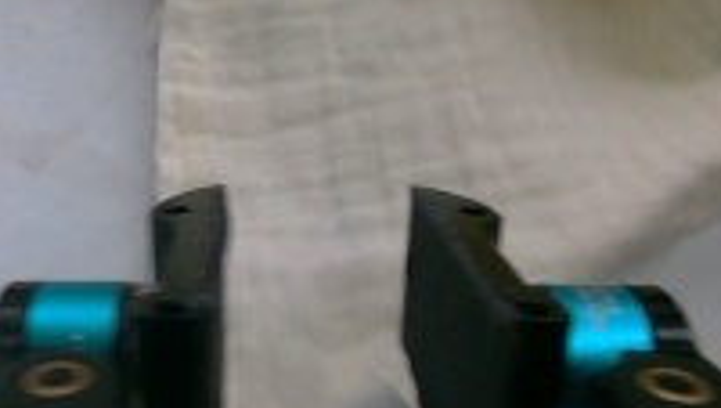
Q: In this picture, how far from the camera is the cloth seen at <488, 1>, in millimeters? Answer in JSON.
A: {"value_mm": 197}
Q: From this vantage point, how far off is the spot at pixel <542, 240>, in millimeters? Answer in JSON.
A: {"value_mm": 161}
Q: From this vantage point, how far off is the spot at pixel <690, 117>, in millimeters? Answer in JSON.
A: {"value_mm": 189}
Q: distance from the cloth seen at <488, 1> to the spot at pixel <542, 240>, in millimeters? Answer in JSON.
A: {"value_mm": 66}
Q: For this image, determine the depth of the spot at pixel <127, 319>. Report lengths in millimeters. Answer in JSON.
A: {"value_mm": 77}
